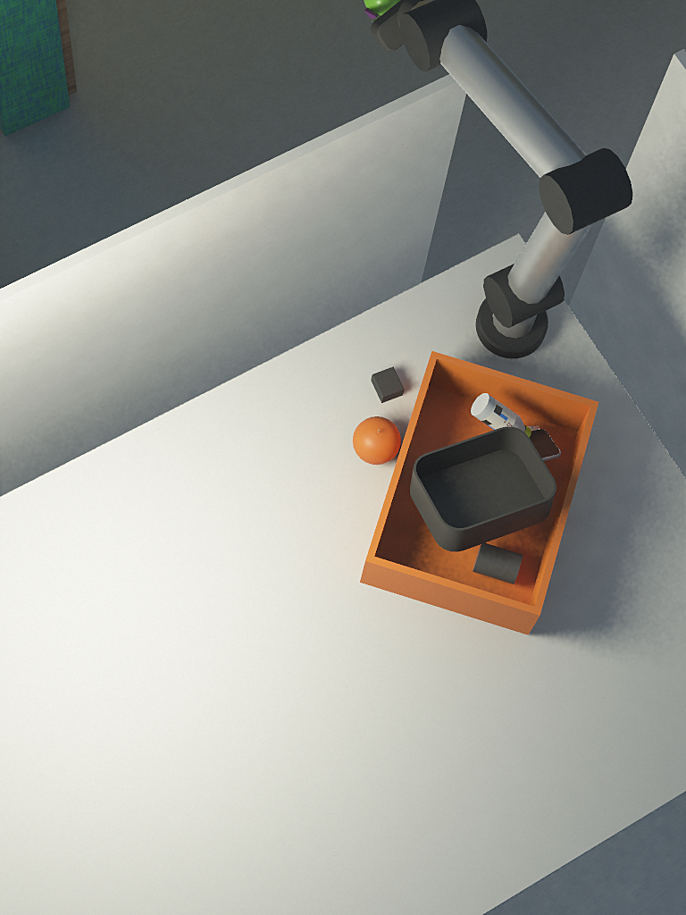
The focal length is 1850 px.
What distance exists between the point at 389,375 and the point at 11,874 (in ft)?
3.485

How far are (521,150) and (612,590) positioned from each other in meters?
0.805

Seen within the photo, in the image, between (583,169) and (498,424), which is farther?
(498,424)

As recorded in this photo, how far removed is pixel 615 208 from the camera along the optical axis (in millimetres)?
2777

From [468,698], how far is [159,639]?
1.729 feet

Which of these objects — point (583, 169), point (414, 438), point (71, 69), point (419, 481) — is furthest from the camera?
point (71, 69)

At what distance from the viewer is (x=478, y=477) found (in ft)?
10.296

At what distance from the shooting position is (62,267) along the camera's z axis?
3.112 meters

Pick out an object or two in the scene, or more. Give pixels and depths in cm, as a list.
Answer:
- bin [481, 489]: 312.5 cm
- cylinder [497, 563]: 312.5 cm

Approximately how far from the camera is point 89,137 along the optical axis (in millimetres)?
4461

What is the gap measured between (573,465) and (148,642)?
30.63 inches

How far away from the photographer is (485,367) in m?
3.183

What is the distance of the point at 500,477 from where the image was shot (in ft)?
10.306

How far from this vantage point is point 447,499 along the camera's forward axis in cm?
311.0

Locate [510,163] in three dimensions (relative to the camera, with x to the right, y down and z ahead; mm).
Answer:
(409, -717, 4514)

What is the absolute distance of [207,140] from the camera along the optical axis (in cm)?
448.0

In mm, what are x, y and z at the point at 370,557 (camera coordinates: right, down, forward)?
(45, 164, 3046)
